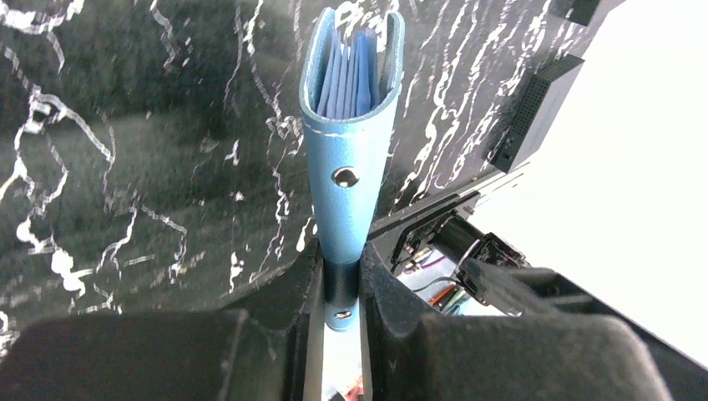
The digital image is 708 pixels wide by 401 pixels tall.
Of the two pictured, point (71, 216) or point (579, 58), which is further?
point (579, 58)

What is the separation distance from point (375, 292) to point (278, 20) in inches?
5.93

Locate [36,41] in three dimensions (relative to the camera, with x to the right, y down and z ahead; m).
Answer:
(-0.107, -0.056, 0.123)

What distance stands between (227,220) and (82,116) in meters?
0.108

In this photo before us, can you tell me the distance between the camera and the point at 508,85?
1.403 ft

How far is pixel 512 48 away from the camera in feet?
1.232

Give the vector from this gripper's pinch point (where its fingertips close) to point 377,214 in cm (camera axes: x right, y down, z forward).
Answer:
(3.5, -0.6, 24.3)

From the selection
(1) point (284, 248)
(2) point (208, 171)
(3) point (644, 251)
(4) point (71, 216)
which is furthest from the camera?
(3) point (644, 251)

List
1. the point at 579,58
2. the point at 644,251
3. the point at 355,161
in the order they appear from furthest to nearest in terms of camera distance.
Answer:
1. the point at 644,251
2. the point at 579,58
3. the point at 355,161

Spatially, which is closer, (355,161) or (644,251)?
(355,161)

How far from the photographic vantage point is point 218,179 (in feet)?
0.700

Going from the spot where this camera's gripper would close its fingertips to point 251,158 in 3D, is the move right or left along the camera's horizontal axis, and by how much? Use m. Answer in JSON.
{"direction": "left", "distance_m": 0.056}

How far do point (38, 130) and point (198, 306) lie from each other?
17.0 centimetres

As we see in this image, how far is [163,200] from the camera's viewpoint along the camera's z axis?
196 mm

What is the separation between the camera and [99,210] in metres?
0.174

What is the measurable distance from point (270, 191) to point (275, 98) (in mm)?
70

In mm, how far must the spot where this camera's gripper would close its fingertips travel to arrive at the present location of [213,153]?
99

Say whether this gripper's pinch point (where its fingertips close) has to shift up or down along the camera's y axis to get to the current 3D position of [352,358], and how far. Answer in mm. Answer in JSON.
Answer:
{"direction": "down", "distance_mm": 208}

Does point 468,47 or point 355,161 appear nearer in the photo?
point 355,161

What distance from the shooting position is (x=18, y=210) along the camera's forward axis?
15.0 cm

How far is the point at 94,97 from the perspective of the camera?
0.144 m

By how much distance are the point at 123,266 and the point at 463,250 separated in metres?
0.422

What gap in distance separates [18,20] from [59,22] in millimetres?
11

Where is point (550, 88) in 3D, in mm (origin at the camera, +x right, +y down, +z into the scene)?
(264, -149, 464)

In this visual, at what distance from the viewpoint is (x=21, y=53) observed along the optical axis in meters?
0.122

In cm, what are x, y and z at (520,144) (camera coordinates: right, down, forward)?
(25.2, -8.7, 52.3)

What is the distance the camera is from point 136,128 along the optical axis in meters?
0.163
